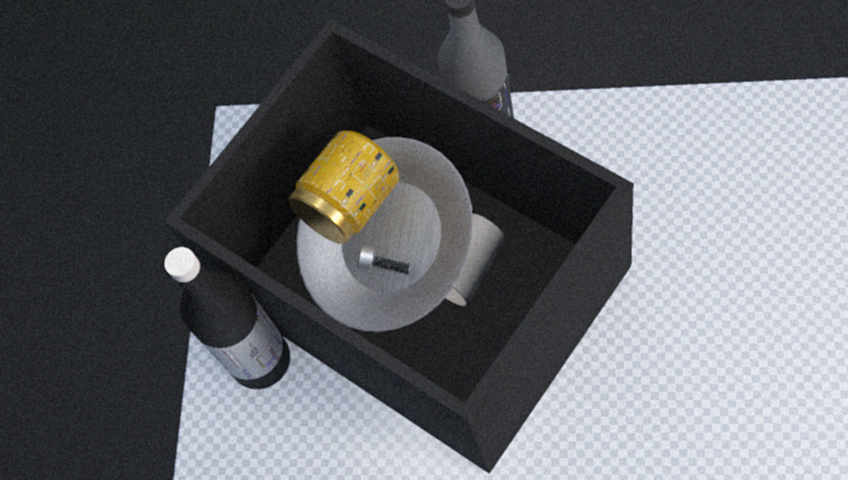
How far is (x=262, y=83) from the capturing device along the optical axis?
2.50 metres

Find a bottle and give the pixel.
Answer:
[229, 322]

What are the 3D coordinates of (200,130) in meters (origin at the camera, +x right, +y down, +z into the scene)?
(-0.448, -0.220, 2.473)

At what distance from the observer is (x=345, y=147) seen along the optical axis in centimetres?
134.8

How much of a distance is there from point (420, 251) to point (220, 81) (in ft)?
4.09

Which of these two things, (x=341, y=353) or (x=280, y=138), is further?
(x=280, y=138)

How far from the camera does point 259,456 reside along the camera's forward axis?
143.4cm

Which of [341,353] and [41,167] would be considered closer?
[341,353]

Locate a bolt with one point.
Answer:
(371,260)

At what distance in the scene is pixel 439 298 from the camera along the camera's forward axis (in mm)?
1344

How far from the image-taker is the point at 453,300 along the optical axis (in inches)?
57.90

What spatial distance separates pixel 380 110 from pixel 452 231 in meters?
0.23

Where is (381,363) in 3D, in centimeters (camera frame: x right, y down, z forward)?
(-4.2, 12.3, 122.5)

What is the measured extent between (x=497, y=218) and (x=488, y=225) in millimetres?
71

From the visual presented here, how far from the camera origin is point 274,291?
127.4 centimetres

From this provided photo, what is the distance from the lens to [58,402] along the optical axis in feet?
7.46

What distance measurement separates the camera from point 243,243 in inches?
57.96

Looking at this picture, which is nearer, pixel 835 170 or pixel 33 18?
pixel 835 170

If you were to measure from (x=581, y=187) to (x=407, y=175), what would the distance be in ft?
0.68
